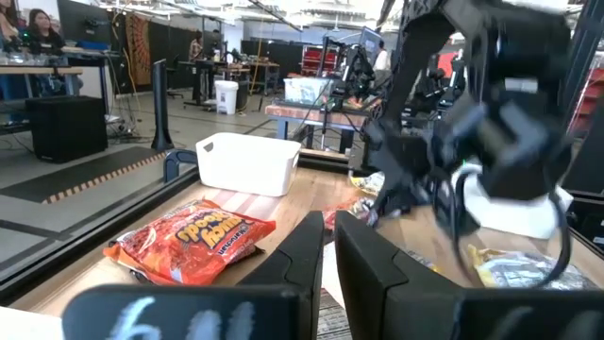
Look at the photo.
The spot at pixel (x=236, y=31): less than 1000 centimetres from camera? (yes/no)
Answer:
yes
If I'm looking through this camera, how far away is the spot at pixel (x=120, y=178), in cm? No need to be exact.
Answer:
281 centimetres
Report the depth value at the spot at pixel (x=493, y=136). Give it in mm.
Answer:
281 millimetres
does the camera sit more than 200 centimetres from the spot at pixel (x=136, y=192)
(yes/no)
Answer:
yes
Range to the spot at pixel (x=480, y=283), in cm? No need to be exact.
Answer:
40 centimetres
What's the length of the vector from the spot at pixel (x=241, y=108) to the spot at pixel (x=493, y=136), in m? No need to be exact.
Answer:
5.27 metres
